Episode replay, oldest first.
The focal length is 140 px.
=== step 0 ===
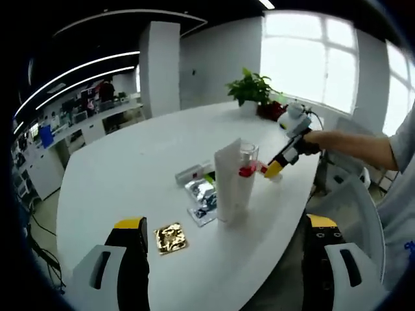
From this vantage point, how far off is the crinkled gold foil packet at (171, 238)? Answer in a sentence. The crinkled gold foil packet at (171, 238) has a depth from the camera of 237 millimetres.
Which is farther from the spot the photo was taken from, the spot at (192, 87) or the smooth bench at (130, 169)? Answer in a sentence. Between the spot at (192, 87) and the smooth bench at (130, 169), the greater distance from the camera belongs to the spot at (192, 87).
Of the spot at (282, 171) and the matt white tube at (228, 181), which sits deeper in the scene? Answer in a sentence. In this photo, of the spot at (282, 171) and the matt white tube at (228, 181), the more distant one is the spot at (282, 171).
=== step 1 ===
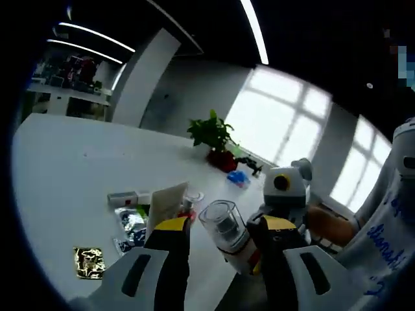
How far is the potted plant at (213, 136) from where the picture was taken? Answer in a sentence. The potted plant at (213, 136) is at a depth of 992 millimetres.
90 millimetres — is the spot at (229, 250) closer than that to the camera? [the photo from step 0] No
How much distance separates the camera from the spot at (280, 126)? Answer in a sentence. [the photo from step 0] The spot at (280, 126) sits 839 millimetres from the camera.
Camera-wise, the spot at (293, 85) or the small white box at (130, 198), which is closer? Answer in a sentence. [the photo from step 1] The spot at (293, 85) and the small white box at (130, 198) differ in depth, and the closer of them is the small white box at (130, 198).
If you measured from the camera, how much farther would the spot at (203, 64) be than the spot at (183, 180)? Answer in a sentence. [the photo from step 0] From the camera, the spot at (203, 64) is more distant than the spot at (183, 180) by 2051 millimetres.
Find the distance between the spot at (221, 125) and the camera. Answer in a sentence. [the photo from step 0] The distance between the lens and the spot at (221, 125) is 794 millimetres.
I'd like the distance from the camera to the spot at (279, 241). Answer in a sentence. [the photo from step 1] The z-distance from the camera to the spot at (279, 241) is 72 millimetres.
